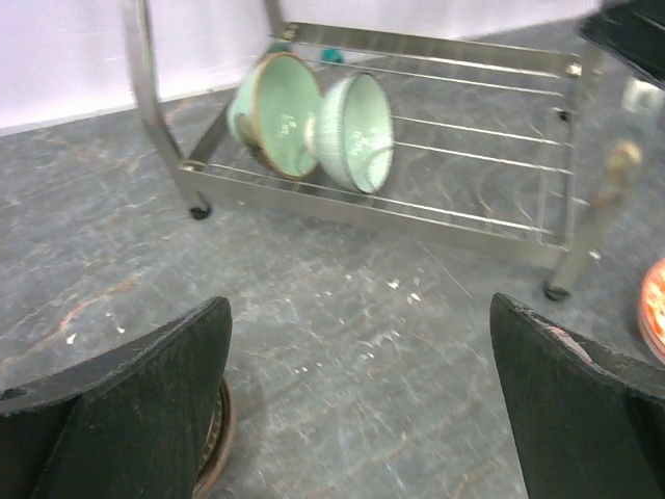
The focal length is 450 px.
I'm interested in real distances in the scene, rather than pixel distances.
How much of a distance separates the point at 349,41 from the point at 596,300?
437 millimetres

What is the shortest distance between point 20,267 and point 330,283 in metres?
0.33

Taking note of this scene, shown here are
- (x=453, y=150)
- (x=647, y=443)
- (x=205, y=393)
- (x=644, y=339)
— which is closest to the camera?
(x=647, y=443)

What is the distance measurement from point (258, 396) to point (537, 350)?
33.2 cm

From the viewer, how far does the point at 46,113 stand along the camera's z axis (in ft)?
2.04

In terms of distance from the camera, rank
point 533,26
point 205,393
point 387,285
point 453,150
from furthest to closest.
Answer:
point 533,26
point 453,150
point 387,285
point 205,393

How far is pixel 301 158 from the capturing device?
0.46 m

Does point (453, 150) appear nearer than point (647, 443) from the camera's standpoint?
No

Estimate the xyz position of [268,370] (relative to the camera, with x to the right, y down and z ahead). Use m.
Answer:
(-0.057, 0.109, 0.409)

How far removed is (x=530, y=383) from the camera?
0.355 ft

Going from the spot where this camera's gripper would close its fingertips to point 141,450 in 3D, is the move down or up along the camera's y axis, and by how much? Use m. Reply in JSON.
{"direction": "down", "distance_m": 0.021}

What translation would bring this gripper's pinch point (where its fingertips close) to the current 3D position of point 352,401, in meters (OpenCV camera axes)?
(0.009, 0.112, 0.237)

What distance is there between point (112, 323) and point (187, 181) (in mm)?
156

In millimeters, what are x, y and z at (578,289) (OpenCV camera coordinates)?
(238, 39, 418)

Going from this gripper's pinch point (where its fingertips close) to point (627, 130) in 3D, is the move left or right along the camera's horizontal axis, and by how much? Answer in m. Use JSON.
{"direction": "right", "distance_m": 0.177}

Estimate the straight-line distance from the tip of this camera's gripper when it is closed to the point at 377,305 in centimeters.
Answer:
28.7

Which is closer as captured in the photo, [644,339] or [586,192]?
[644,339]

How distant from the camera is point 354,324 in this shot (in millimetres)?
424

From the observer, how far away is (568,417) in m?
0.09

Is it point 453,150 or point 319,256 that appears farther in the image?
point 453,150

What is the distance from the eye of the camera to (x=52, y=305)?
0.47 meters

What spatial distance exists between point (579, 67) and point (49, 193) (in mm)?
672

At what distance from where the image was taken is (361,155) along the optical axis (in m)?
0.45

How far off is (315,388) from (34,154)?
472 millimetres

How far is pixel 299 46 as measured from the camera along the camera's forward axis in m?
0.61

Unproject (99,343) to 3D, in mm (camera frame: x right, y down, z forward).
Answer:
(-220, 89, 440)

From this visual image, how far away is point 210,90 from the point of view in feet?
2.05
